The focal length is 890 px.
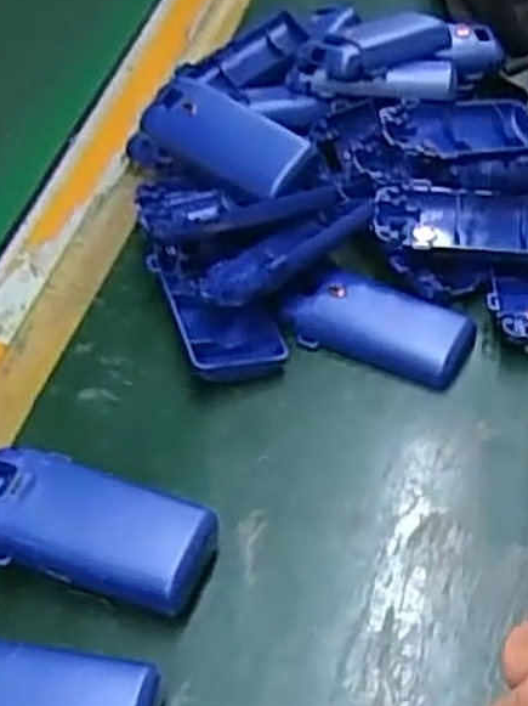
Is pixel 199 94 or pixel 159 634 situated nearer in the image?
pixel 159 634

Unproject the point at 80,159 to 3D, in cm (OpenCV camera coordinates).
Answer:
(-10.0, -10.4, 54.5)

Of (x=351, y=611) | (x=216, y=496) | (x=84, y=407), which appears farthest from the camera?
(x=84, y=407)

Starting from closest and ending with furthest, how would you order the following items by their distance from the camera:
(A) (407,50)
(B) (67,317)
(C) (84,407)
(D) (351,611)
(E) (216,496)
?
(D) (351,611) < (E) (216,496) < (C) (84,407) < (B) (67,317) < (A) (407,50)

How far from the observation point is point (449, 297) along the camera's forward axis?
1.445 feet

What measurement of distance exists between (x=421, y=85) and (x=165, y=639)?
1.095 feet

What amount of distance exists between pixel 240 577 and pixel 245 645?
0.101 ft

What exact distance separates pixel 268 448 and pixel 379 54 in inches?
9.58

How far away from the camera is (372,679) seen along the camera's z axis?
0.314 meters

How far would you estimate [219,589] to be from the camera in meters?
0.349

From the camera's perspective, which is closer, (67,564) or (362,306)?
(67,564)

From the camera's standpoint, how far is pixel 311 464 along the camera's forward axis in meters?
0.385

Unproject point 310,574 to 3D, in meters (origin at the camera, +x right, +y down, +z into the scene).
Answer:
(0.018, 0.089, 0.350)

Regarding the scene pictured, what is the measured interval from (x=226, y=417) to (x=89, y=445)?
6.0cm

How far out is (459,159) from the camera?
477 mm

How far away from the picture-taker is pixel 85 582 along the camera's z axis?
33.4cm

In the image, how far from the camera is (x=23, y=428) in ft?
1.334

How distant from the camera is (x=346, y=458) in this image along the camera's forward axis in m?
0.386

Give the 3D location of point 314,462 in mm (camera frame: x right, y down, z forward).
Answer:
(22, 48, 386)

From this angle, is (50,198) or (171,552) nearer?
(171,552)

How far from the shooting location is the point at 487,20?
593mm

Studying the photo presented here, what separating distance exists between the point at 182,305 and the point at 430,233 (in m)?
0.129

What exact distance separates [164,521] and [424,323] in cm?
16.3
